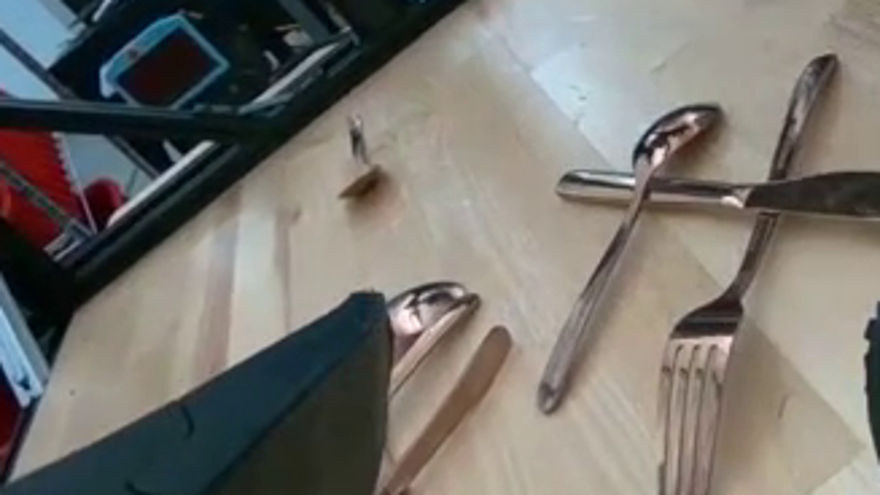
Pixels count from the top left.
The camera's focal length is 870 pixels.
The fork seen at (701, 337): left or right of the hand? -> Right
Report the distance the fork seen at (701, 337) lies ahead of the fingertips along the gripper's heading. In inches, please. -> Approx. 5.3 inches
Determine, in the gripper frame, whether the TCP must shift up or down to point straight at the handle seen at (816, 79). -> Down
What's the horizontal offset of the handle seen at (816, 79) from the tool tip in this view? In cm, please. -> Right: 9.5 centimeters
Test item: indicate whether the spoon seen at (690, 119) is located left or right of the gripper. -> Right
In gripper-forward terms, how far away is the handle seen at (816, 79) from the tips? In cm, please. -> Approx. 24.2 centimeters
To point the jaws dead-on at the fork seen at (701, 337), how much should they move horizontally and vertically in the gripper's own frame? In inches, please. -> Right: 1.4 inches, down: 3.2 inches
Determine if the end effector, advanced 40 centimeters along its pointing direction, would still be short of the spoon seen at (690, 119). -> No
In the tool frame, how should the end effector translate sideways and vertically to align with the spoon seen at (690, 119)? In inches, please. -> Right: 1.9 inches, down: 2.0 inches
